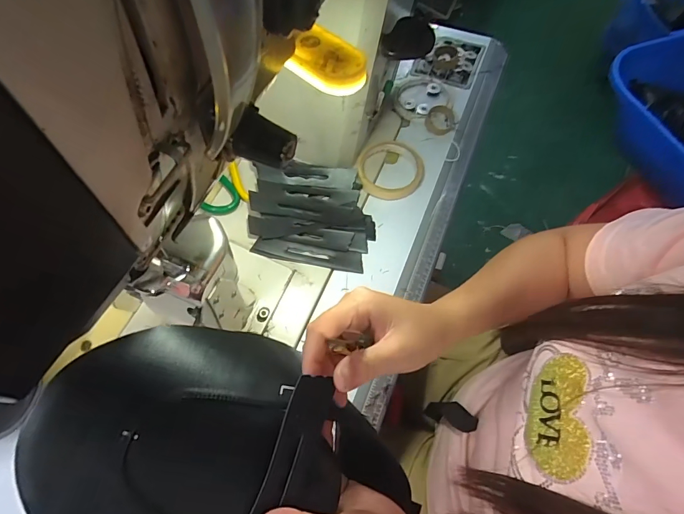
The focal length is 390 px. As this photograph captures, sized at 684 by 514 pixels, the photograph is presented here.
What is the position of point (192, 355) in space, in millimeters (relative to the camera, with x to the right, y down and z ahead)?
(-96, 63, 251)

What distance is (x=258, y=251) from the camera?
0.475 m

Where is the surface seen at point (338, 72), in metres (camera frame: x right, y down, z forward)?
(-0.002, -0.102, 0.218)

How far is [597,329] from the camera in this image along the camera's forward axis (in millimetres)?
270

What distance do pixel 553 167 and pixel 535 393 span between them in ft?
4.660

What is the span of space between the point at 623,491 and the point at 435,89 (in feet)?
1.844

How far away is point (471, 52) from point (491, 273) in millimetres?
455

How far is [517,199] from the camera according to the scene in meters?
1.500

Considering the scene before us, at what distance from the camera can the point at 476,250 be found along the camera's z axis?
4.425ft

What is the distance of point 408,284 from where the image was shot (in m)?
0.484

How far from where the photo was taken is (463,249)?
134.1 cm

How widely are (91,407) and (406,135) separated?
1.657 feet

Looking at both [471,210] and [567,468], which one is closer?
[567,468]

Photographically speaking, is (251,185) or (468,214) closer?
(251,185)

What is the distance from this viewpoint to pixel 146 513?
0.209 m

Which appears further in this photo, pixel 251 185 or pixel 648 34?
pixel 648 34

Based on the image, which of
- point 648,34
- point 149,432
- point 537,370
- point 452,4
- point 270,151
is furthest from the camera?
point 452,4

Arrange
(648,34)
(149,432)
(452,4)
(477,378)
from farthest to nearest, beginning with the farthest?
(452,4) > (648,34) > (477,378) > (149,432)

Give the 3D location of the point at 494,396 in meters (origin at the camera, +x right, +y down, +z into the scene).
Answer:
(0.161, 0.147, 0.415)

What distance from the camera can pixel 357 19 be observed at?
0.344 m

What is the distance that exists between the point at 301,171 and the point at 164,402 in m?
0.355

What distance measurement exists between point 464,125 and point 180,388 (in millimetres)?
536

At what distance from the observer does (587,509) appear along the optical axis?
21.6 centimetres
